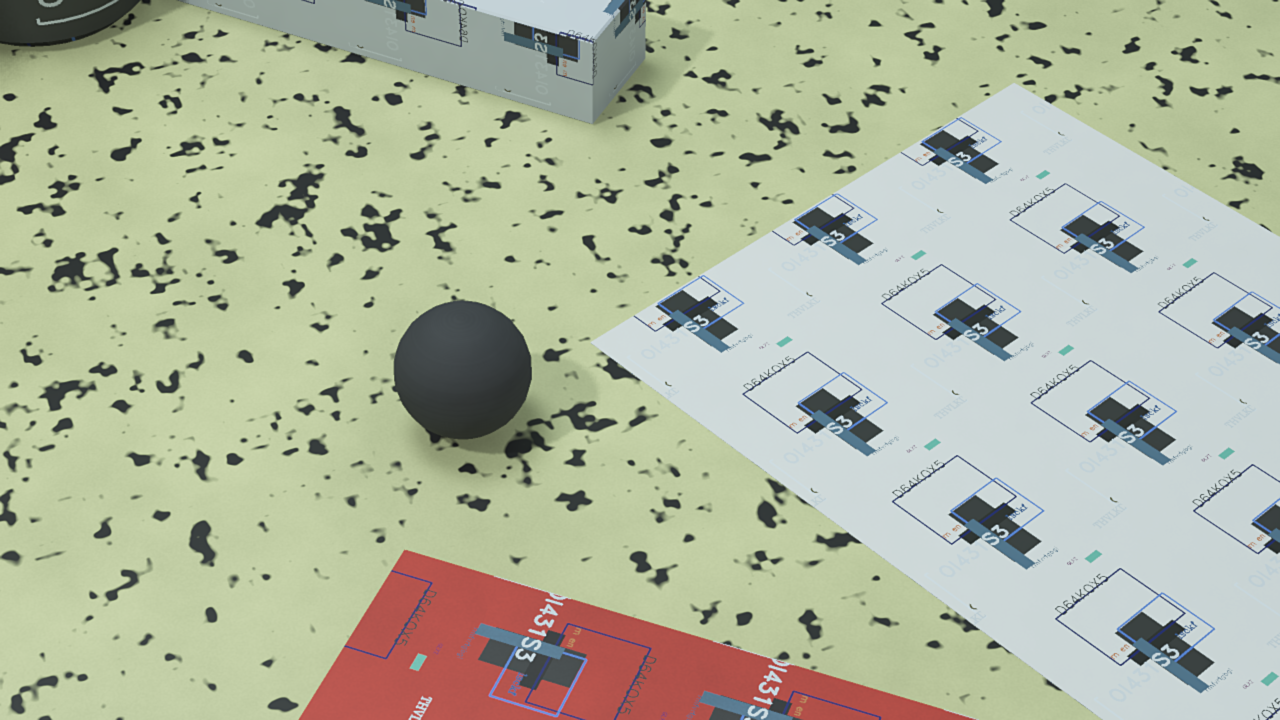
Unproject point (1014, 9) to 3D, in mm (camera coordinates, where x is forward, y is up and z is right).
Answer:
(978, 133, 142)

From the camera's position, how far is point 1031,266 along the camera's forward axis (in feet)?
2.843

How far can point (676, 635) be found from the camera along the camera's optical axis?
717mm

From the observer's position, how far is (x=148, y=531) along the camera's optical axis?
0.772 metres

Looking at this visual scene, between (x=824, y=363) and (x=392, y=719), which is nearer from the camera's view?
(x=392, y=719)

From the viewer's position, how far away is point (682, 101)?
0.933m

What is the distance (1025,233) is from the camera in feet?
2.884

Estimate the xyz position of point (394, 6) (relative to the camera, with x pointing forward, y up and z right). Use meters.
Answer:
(0.927, 0.127, -0.089)

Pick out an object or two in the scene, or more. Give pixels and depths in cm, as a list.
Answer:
- ball (462, 370): 77.3 cm

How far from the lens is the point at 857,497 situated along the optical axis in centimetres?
78.5

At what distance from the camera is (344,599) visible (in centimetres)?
75.3

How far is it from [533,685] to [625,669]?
0.085 feet

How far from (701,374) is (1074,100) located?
20.3 cm

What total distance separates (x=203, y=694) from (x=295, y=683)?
0.026 m

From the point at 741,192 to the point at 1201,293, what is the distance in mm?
160

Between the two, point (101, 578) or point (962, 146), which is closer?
point (101, 578)

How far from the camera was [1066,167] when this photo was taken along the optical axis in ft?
2.973

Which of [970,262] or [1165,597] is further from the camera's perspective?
[970,262]
